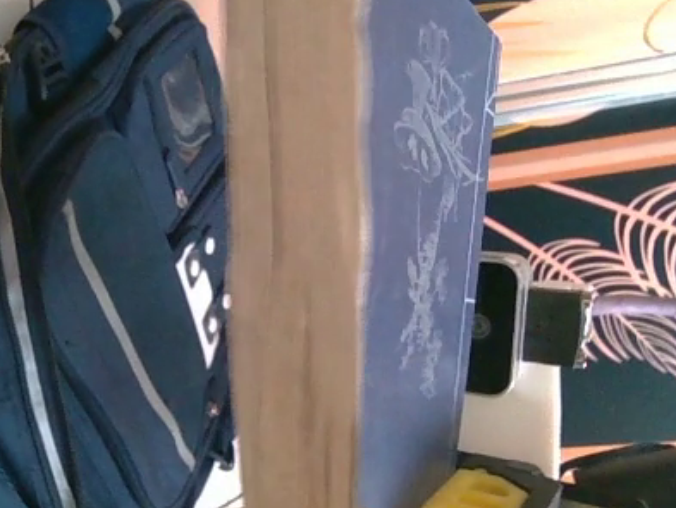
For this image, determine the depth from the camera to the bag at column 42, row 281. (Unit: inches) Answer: Somewhere near 12.1 inches.
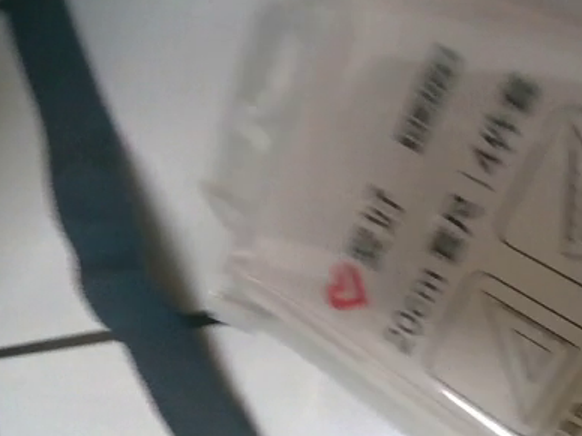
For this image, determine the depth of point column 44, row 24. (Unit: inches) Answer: Somewhere near 6.5 inches.
